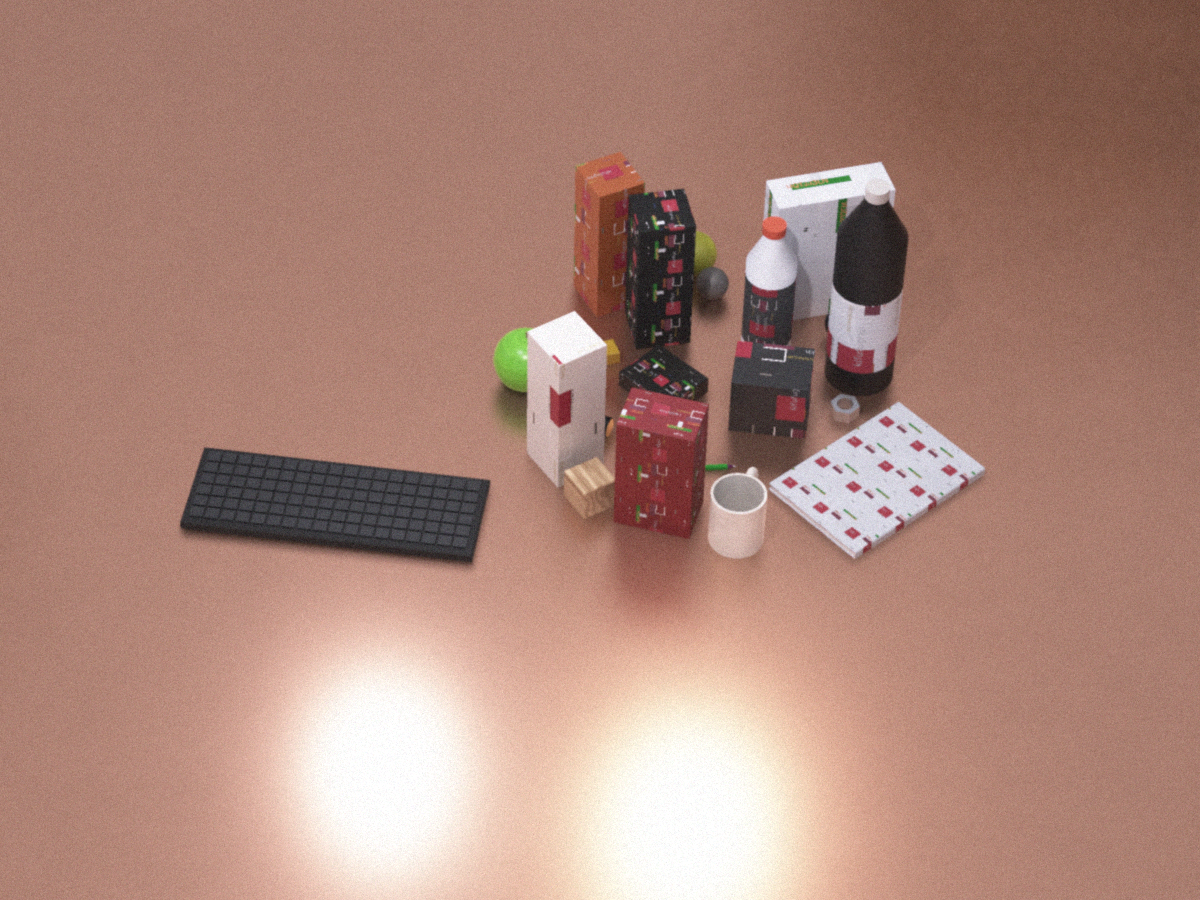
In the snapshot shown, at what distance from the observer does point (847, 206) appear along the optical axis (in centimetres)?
402.9

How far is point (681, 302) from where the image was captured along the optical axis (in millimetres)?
4059

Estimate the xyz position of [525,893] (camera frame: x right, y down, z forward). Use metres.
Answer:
(-0.081, 0.485, 3.494)

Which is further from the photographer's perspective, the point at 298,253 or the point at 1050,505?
the point at 298,253

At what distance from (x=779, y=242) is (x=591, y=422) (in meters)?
0.339

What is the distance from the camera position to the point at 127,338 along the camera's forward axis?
13.458ft

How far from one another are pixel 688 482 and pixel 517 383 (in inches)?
12.46

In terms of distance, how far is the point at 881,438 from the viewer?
398.3 centimetres

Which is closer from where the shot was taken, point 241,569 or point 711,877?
point 711,877

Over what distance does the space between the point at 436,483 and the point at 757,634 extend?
447 mm

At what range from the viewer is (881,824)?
357.0 centimetres

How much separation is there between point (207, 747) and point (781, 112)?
134.3 centimetres

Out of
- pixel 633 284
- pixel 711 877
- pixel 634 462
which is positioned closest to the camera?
pixel 711 877

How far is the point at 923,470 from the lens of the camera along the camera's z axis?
3945 mm

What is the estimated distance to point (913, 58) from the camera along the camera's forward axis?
4.535 m

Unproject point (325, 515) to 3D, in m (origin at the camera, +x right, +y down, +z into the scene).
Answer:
(-0.332, 0.079, 3.865)

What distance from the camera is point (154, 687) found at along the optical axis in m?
3.692
